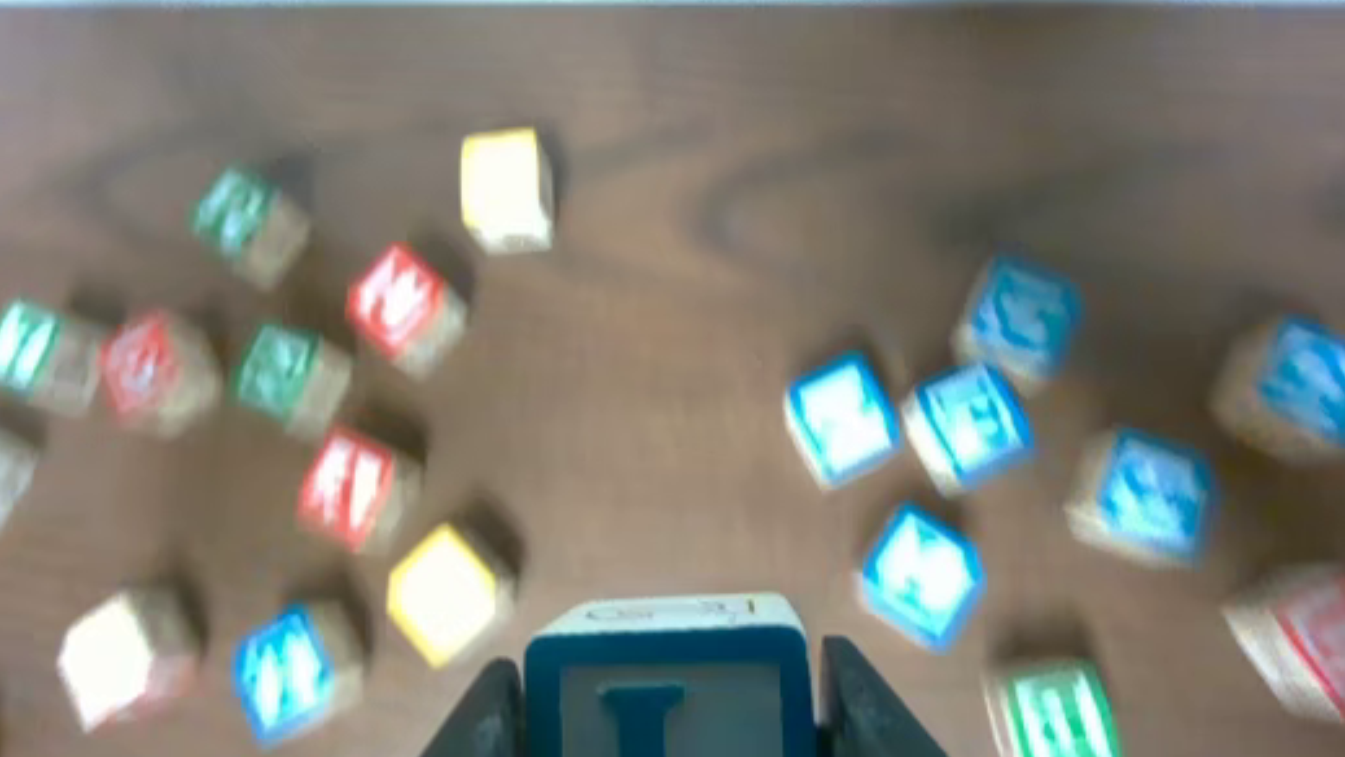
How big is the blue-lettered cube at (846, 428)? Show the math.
Actual size ≈ 3.9 cm
Opposite edges: (817, 371), (867, 470)
Size in the image = √((867 - 817)² + (470 - 371)²) = 111 px
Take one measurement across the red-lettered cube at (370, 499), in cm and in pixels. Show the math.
Actual size ≈ 3.7 cm
Opposite edges: (312, 470), (403, 515)
Size in the image = √((403 - 312)² + (515 - 470)²) = 102 px
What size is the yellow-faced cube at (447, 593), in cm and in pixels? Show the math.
Actual size ≈ 3.9 cm
Opposite edges: (407, 634), (488, 553)
Size in the image = √((488 - 407)² + (634 - 553)²) = 115 px
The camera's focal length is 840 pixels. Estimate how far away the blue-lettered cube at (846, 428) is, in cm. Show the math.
Distance = focal length × actual size / size in the image = 840 × 3.9 / 111 = 29.5 cm
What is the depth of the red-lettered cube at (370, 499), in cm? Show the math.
Distance = focal length × actual size / size in the image = 840 × 3.7 / 102 = 30.5 cm
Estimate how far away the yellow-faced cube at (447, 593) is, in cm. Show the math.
Distance = focal length × actual size / size in the image = 840 × 3.9 / 115 = 28.5 cm
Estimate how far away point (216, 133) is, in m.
0.383
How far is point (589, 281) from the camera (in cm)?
34.7
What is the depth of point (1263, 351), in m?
0.289
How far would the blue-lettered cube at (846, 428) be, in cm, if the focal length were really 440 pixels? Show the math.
Distance = focal length × actual size / size in the image = 440 × 3.9 / 111 = 15.5 cm
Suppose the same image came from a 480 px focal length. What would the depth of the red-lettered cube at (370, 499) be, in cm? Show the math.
Distance = focal length × actual size / size in the image = 480 × 3.7 / 102 = 17.4 cm
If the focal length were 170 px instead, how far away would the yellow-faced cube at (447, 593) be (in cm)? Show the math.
Distance = focal length × actual size / size in the image = 170 × 3.9 / 115 = 5.8 cm
